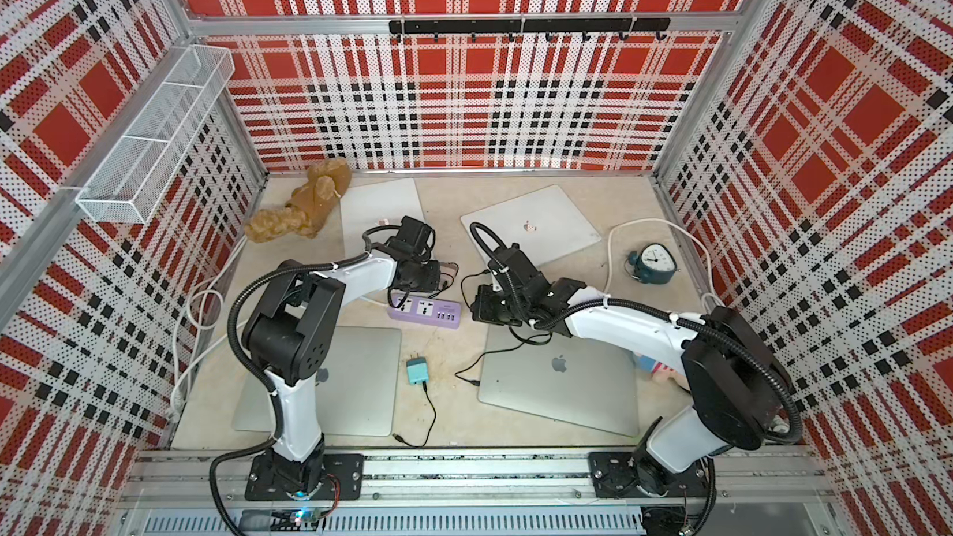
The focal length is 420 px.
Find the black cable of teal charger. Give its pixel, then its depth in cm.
(397, 436), 79.4 cm
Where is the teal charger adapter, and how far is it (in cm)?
(417, 370), 85.7 cm
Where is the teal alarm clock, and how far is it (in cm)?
(656, 263), 98.8 cm
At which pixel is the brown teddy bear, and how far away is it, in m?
(305, 213), 1.032 m
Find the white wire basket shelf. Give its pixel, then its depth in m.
(126, 185), 0.695 m
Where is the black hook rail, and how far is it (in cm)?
(548, 26), 90.4 cm
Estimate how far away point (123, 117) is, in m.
0.733
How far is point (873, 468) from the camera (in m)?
0.668
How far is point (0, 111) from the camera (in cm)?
54.3
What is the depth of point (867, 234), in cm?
67.0
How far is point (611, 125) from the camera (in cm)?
116.9
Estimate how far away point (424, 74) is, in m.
1.044
